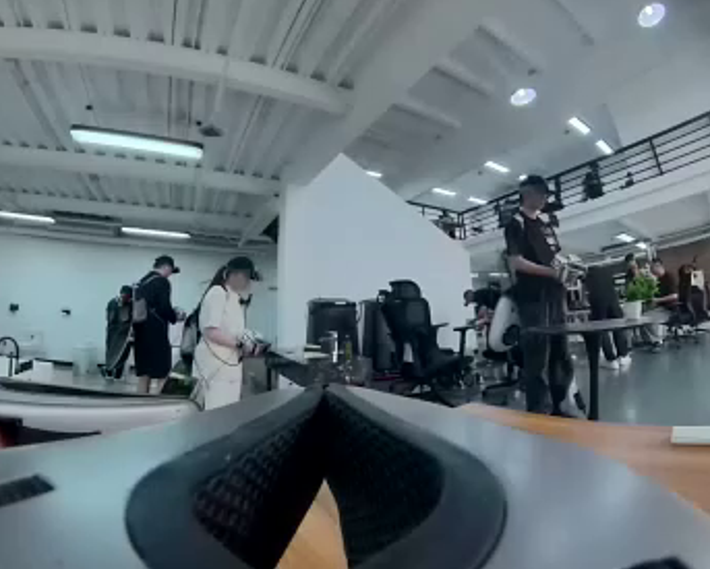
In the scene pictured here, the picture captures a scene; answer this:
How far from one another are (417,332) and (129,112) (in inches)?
120.82

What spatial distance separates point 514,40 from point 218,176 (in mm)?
5806

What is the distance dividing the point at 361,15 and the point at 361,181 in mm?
3074

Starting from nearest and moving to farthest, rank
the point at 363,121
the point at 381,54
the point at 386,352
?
the point at 381,54 → the point at 363,121 → the point at 386,352

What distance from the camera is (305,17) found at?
1.408 metres

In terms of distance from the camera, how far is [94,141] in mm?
1921

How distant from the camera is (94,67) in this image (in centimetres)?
147.0

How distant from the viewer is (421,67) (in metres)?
1.588

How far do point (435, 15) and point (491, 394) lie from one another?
307.2 cm

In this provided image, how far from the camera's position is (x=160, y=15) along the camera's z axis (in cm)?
121.2

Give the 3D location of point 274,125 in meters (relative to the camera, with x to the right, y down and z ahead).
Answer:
(-0.725, -1.433, 2.522)

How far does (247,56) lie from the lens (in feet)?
5.484

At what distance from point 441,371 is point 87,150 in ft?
13.571

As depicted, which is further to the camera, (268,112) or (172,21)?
(268,112)

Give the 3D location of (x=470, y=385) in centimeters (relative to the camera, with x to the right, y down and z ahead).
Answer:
(124.2, 110.5, 327.4)

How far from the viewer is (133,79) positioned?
1694 mm

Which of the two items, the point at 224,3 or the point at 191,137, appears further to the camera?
the point at 191,137

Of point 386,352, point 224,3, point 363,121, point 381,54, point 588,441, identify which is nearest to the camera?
point 588,441

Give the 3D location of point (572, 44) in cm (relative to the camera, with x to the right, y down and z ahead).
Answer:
(434.9, -443.3, 432.7)

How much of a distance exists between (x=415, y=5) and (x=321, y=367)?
2257 mm

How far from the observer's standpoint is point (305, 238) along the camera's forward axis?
146.78 inches

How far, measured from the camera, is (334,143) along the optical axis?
2530 millimetres
